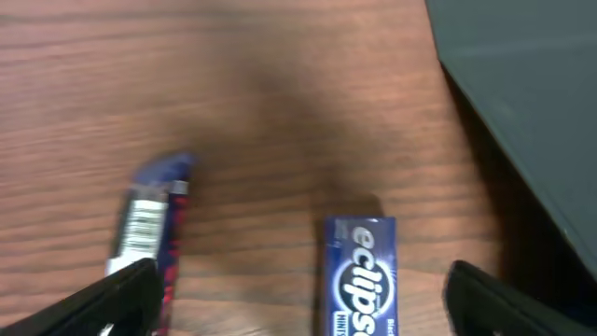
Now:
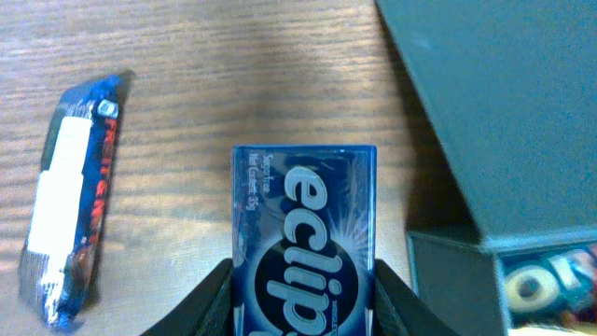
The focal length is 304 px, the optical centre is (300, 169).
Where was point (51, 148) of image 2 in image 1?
[125, 232]
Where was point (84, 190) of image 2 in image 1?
hidden
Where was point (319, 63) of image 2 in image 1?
[389, 130]
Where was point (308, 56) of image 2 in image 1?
[377, 123]
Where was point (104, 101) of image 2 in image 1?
[177, 181]
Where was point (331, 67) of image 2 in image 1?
[402, 134]
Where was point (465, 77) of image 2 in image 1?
[564, 147]
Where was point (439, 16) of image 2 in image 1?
[513, 79]
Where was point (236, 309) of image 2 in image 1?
on the gripper
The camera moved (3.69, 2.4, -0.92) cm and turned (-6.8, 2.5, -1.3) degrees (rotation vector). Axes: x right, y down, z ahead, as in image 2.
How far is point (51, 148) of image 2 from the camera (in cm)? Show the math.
In image 1: (125, 232)
Lens distortion: small
Without the rotation = (125, 232) rotated by (6.8, -2.5, 1.3) degrees = (109, 192)
Disparity in x = 109 - 51 = 58 px
Pixels from centre = 109 - 300 = -191 px
Depth = (focal length * move right - pixels from centre * move ahead) / disparity = (304 * 3.69 - (-191) * (-0.92)) / 58 = (1121.76 - 175.72) / 58 = 946.04 / 58 = 16.3 cm
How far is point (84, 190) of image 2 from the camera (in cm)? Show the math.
In image 1: hidden, so can't triangulate
Depth: about 16.4 cm
